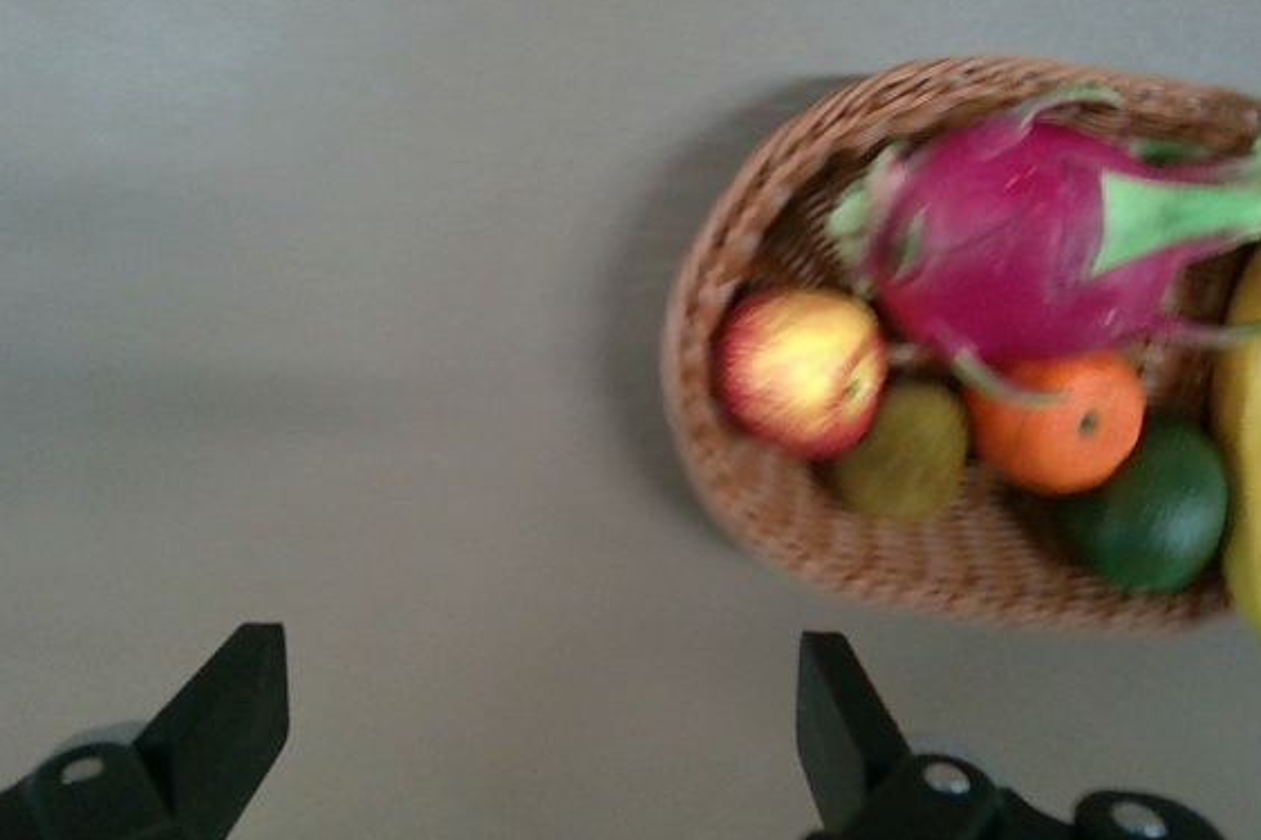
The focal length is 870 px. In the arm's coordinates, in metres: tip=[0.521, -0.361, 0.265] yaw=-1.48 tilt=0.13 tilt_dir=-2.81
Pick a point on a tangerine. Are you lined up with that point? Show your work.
Tangerine: at (1062, 444)
Spot straight below the gripper: (560, 363)
Offset right in the picture ≈ 0.211 m
Offset up in the picture ≈ -0.022 m
Picture right, in the arm's axes = (cos(yaw), sin(yaw)) = (cos(-1.48), sin(-1.48)) = (0.091, -0.996)
Picture up, in the arm's axes = (-sin(yaw), cos(yaw)) = (0.996, 0.091)
Move = offset right × picture right + offset up × picture up = 0.211 × (0.091, -0.996) + (-0.022) × (0.996, 0.091) = (-0.003, -0.212) m
Target = tip + move = (0.521, -0.361) + (-0.003, -0.212) = (0.518, -0.573) m
Distance to move = √((-0.003)² + (-0.212)²) = 0.212 m
Lined up (within 0.02 m)? 0.212 ≥ 0.02, so no
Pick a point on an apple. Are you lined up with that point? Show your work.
Apple: at (802, 359)
Spot straight below the gripper: (560, 363)
Offset right in the picture ≈ 0.100 m
Offset up in the picture ≈ 0.016 m
Picture right, in the arm's axes = (cos(yaw), sin(yaw)) = (cos(-1.48), sin(-1.48)) = (0.091, -0.996)
Picture up, in the arm's axes = (-sin(yaw), cos(yaw)) = (0.996, 0.091)
Move = offset right × picture right + offset up × picture up = 0.100 × (0.091, -0.996) + 0.016 × (0.996, 0.091) = (0.025, -0.098) m
Target = tip + move = (0.521, -0.361) + (0.025, -0.098) = (0.546, -0.459) m
Distance to move = √(0.025² + (-0.098)²) = 0.101 m
Lined up (within 0.02 m)? 0.101 ≥ 0.02, so no
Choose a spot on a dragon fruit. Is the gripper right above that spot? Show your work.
Dragon fruit: at (1022, 236)
Spot straight below the gripper: (560, 363)
Offset right in the picture ≈ 0.167 m
Offset up in the picture ≈ 0.068 m
Picture right, in the arm's axes = (cos(yaw), sin(yaw)) = (cos(-1.48), sin(-1.48)) = (0.091, -0.996)
Picture up, in the arm's axes = (-sin(yaw), cos(yaw)) = (0.996, 0.091)
Move = offset right × picture right + offset up × picture up = 0.167 × (0.091, -0.996) + 0.068 × (0.996, 0.091) = (0.083, -0.160) m
Target = tip + move = (0.521, -0.361) + (0.083, -0.160) = (0.604, -0.521) m
Distance to move = √(0.083² + (-0.160)²) = 0.180 m
Lined up (within 0.02 m)? 0.180 ≥ 0.02, so no
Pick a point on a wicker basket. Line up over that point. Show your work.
Wicker basket: at (986, 561)
Spot straight below the gripper: (560, 363)
Offset right in the picture ≈ 0.200 m
Offset up in the picture ≈ -0.093 m
Picture right, in the arm's axes = (cos(yaw), sin(yaw)) = (cos(-1.48), sin(-1.48)) = (0.091, -0.996)
Picture up, in the arm's axes = (-sin(yaw), cos(yaw)) = (0.996, 0.091)
Move = offset right × picture right + offset up × picture up = 0.200 × (0.091, -0.996) + (-0.093) × (0.996, 0.091) = (-0.074, -0.208) m
Target = tip + move = (0.521, -0.361) + (-0.074, -0.208) = (0.447, -0.569) m
Distance to move = √((-0.074)² + (-0.208)²) = 0.221 m
Lined up before the move (within 0.02 m)? 0.221 ≥ 0.02, so no
